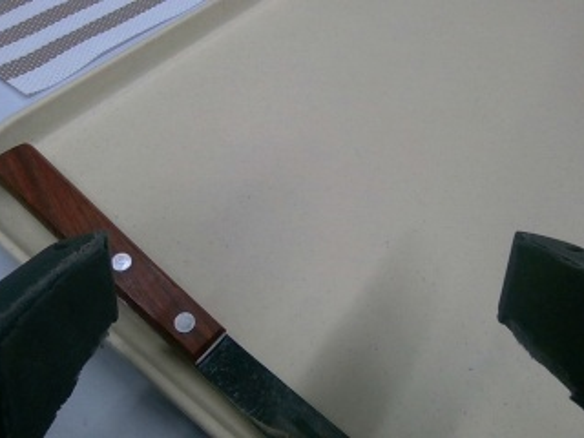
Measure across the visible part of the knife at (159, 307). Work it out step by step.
Physical size ~ 1.4 cm
Edge pixels: (146, 322), (179, 286)
Size in pixels = sqrt((179 - 146)**2 + (322 - 286)**2) = 49 px
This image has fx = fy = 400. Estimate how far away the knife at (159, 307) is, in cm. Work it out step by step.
Depth = focal length * physical size / size in pixels = 400 * 1.4 / 49 = 11.4 cm
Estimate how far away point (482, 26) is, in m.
0.24
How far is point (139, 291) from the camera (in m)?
0.12
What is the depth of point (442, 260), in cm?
14.7
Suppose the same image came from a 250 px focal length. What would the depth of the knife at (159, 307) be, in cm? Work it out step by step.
Depth = focal length * physical size / size in pixels = 250 * 1.4 / 49 = 7.1 cm
